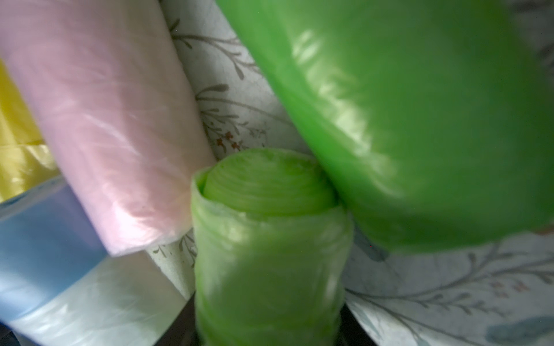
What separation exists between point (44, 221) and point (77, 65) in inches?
1.87

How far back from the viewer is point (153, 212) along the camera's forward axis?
0.198ft

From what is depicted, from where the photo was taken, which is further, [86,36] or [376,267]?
[376,267]

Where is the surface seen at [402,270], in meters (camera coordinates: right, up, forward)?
(0.056, -0.039, 0.081)

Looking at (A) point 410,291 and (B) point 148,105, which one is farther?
(A) point 410,291

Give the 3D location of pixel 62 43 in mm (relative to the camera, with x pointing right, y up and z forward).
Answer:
(-53, 30, 50)

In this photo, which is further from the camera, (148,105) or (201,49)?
(201,49)

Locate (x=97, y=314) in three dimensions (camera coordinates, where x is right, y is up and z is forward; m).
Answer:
(-0.065, -0.051, 0.074)

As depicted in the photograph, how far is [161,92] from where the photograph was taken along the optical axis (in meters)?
0.06

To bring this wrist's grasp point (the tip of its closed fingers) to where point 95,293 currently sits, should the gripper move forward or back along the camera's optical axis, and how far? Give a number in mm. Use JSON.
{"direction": "back", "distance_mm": 23}

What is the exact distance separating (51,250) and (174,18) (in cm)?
9.2

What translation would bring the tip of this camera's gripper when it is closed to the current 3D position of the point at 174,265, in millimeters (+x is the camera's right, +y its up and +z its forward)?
(-68, -13, 44)

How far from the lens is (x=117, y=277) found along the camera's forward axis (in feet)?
0.26

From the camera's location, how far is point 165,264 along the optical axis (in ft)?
0.47

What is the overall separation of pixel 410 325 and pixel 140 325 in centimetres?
12.0

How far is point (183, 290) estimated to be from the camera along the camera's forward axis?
14.4 centimetres

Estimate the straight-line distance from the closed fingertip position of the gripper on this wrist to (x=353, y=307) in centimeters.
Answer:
4.4

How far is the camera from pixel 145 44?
2.46 inches

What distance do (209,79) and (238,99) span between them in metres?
0.02

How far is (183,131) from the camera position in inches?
2.70

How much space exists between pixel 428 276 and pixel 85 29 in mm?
139

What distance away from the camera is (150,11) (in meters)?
0.07

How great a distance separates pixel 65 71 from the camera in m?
0.05

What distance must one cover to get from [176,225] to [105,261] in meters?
0.04

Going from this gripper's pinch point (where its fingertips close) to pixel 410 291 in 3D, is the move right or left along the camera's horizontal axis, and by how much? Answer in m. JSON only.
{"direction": "right", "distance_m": 0.060}
